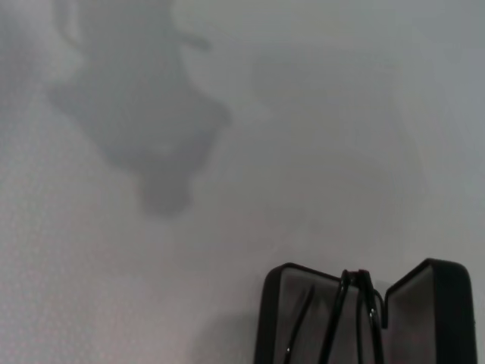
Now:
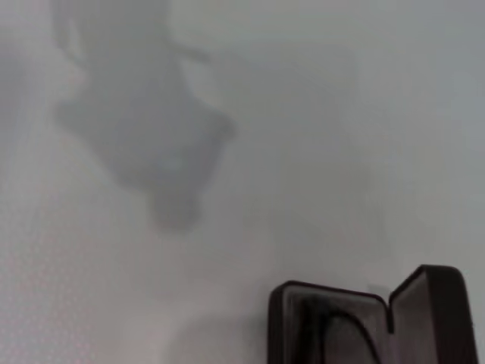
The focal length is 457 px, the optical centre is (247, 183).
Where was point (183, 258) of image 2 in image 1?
[176, 247]
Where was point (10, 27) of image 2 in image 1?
[22, 14]
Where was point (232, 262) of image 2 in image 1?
[225, 254]
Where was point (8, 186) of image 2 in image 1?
[7, 167]
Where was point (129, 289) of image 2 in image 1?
[119, 275]
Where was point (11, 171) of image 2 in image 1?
[11, 153]
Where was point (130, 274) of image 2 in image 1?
[121, 260]
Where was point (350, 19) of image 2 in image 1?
[367, 17]
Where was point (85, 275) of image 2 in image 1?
[76, 258]
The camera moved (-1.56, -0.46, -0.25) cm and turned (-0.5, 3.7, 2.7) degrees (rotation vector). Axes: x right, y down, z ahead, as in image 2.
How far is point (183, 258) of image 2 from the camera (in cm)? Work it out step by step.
Match in image 1: (176, 247)
Lens distortion: small
Without the rotation = (176, 247) rotated by (0.5, -3.7, -2.7) degrees = (149, 248)
Disparity in x = 149 - 183 = -34 px
Pixels from centre = 149 - 247 = -98 px
Depth = (focal length · move right - pixels from centre · move ahead) / disparity = (457 · (-1.56) - (-98) · (-0.25)) / (-34) = (-712.92 - 24.5) / (-34) = -737.42 / (-34) = 21.7 cm
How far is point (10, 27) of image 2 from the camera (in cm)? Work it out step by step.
Match in image 1: (22, 14)
Lens distortion: small
Without the rotation = (22, 14) rotated by (0.5, -3.7, -2.7) degrees = (-25, 15)
Disparity in x = -25 - 10 = -35 px
Pixels from centre = -25 - 247 = -272 px
Depth = (focal length · move right - pixels from centre · move ahead) / disparity = (457 · (-1.56) - (-272) · (-0.25)) / (-35) = (-712.92 - 68) / (-35) = -780.92 / (-35) = 22.3 cm
